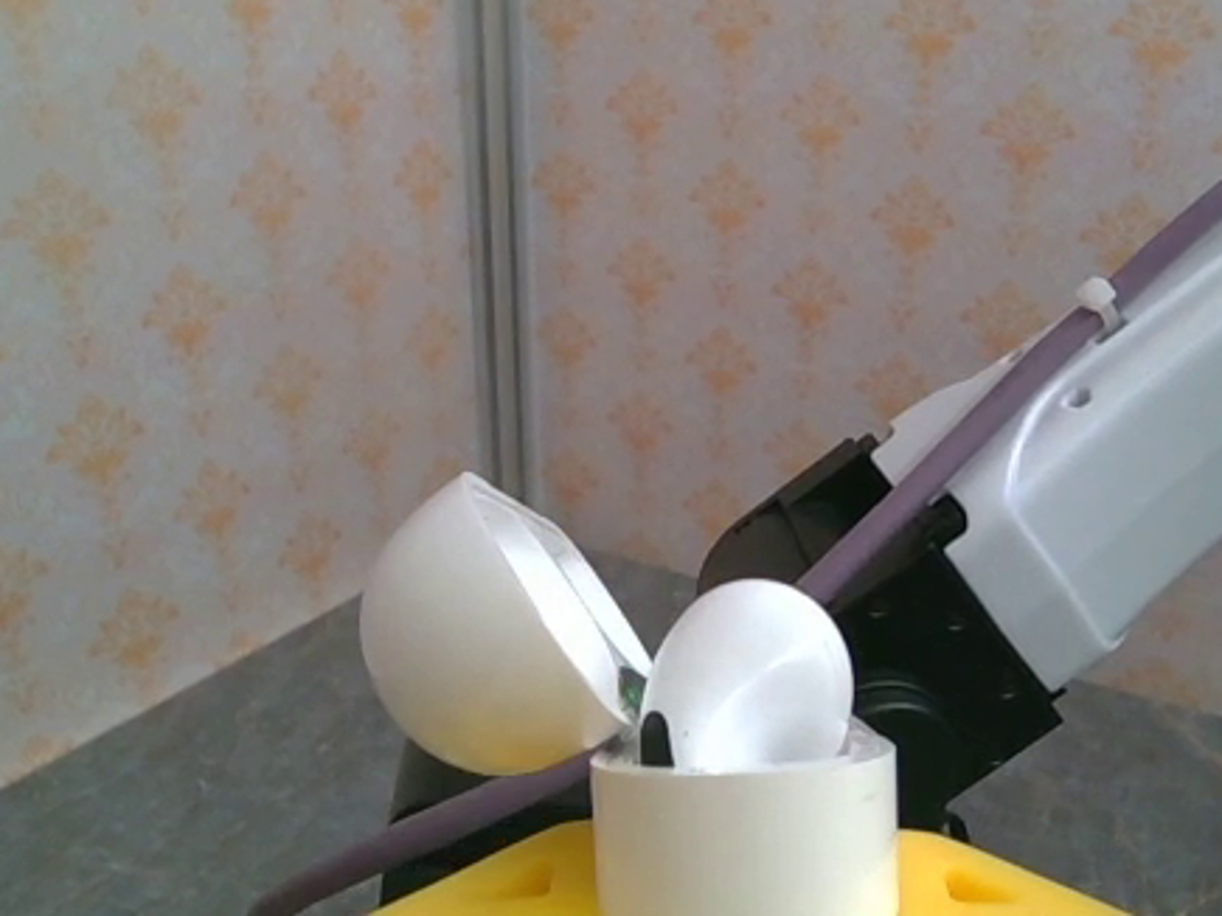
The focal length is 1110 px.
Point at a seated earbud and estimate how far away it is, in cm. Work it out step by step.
Location: (748, 661)
Edge pixels: (650, 675), (852, 675)
Size in pixels = 852 − 650 = 202 px
Actual size ≈ 1.4 cm
Depth = focal length × actual size ÷ size in pixels = 1110 × 1.4 ÷ 202 = 7.7 cm
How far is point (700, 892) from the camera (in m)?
0.066
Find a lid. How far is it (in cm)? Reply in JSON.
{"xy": [487, 630], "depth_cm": 6.8}
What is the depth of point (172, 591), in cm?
69.9
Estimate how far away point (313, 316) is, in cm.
75.9
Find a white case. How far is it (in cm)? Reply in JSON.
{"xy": [740, 864], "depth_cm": 6.6}
